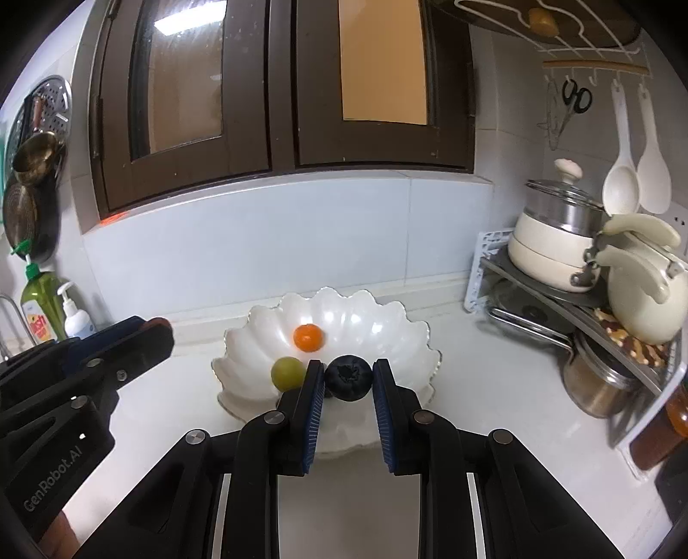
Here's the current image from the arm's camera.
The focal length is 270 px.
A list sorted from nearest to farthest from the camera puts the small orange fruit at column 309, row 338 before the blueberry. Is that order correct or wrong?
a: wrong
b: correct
a
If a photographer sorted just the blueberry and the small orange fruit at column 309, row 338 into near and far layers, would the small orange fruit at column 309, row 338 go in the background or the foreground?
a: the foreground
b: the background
b
